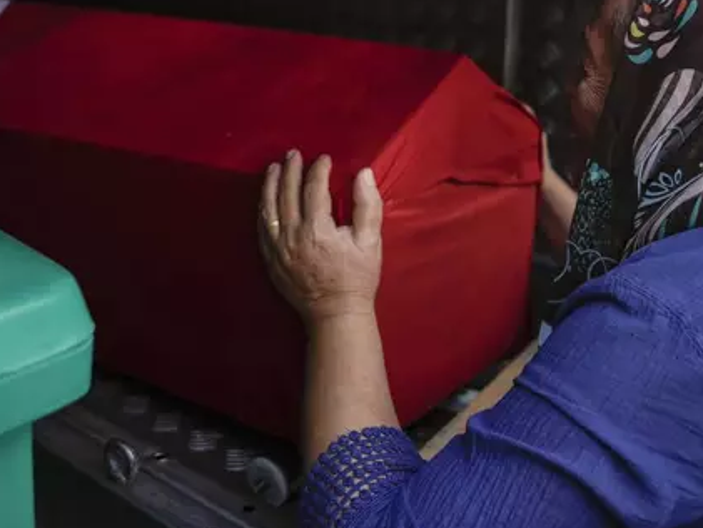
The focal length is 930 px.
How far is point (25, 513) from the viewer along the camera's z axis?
2.56ft

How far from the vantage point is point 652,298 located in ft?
2.52

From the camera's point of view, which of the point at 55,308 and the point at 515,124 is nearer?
the point at 55,308

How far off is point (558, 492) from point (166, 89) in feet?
2.43

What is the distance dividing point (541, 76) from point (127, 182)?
0.74 m

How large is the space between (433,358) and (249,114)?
15.0 inches

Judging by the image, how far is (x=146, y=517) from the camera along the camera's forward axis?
1134mm

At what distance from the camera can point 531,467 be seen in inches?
30.1

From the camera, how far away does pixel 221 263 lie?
1.12 meters

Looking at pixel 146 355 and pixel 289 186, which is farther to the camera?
pixel 146 355

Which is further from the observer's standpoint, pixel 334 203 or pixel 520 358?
pixel 520 358

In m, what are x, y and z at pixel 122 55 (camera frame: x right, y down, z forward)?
(-0.32, -0.29, 1.32)

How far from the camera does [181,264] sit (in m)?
1.16

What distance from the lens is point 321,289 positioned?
102 cm

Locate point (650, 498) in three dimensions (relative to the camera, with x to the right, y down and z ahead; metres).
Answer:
(0.24, 0.19, 0.74)

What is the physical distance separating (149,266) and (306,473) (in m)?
0.37

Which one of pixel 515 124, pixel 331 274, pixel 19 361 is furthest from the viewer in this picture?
pixel 515 124

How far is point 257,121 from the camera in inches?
44.1

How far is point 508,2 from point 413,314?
656 mm

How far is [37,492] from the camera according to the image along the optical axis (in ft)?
4.37

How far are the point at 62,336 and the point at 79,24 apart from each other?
2.78 ft

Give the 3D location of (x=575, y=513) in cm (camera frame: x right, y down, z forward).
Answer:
(18, 20, 76)

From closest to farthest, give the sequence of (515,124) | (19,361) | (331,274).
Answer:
(19,361) < (331,274) < (515,124)
